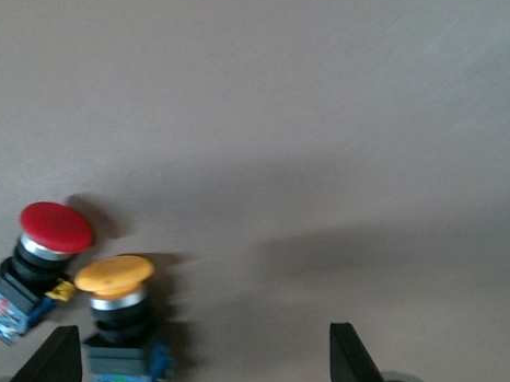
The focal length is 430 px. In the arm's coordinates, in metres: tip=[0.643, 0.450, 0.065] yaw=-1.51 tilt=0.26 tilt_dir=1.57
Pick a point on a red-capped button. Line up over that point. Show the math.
Red-capped button: at (41, 265)
Going straight down, the gripper lands at: (244, 277)
Offset right in the picture: about -0.101 m
Offset up in the picture: about 0.010 m
Picture right, in the arm's axes = (cos(yaw), sin(yaw)) = (cos(-1.51), sin(-1.51)) = (0.061, -0.998)
Picture up, in the arm's axes = (-sin(yaw), cos(yaw)) = (0.998, 0.061)
Move = offset right * picture right + offset up * picture up = -0.101 * (0.061, -0.998) + 0.010 * (0.998, 0.061) = (0.004, 0.101) m
New position = tip + move = (0.643, 0.450) + (0.004, 0.101) = (0.647, 0.551) m
Distance to move = sqrt(0.004^2 + 0.101^2) = 0.101 m
Lined up to begin with (within 0.02 m)? 0.101 >= 0.02, so no
